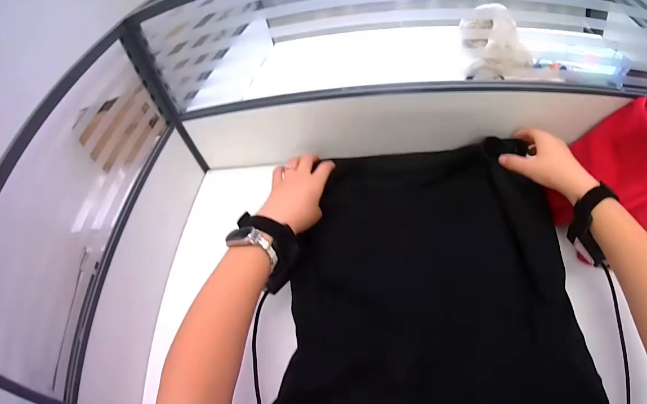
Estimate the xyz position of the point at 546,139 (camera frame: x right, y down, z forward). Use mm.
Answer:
(289, -86, 383)

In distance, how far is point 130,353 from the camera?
0.443 m

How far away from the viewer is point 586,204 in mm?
304

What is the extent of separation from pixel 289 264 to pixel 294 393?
0.523ft

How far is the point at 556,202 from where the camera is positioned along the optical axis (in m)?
0.409

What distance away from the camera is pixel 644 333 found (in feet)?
0.686

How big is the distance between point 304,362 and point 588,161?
1.685 feet

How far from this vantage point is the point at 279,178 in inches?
19.54

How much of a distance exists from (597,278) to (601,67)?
471 millimetres

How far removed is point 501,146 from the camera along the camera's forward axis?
45.8 centimetres

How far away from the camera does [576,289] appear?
13.27 inches

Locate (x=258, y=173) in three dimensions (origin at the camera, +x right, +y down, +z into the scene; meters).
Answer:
(-0.127, -0.053, 0.661)

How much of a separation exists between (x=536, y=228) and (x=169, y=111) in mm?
608

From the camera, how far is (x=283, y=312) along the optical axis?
1.450ft

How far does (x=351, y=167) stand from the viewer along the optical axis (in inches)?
21.00

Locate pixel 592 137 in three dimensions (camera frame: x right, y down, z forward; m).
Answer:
(0.416, -0.106, 0.416)
